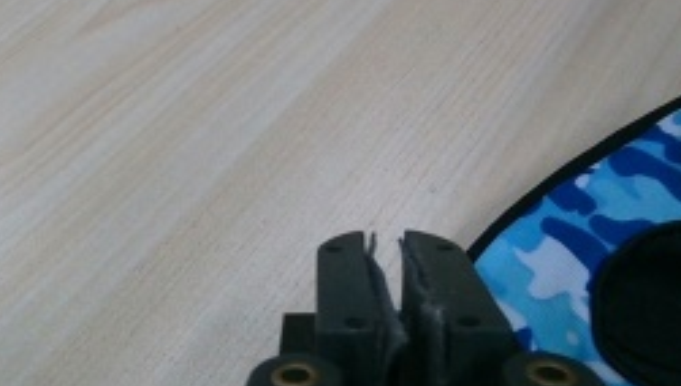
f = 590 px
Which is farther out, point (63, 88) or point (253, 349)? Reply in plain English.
Point (63, 88) sits farther back.
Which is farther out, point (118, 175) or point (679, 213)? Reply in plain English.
Point (118, 175) sits farther back.
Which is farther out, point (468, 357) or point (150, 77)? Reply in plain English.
Point (150, 77) sits farther back.
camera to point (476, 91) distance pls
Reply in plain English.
It's 16.5 centimeters away.
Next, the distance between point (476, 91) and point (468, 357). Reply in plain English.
Straight line: 10.8 centimeters.
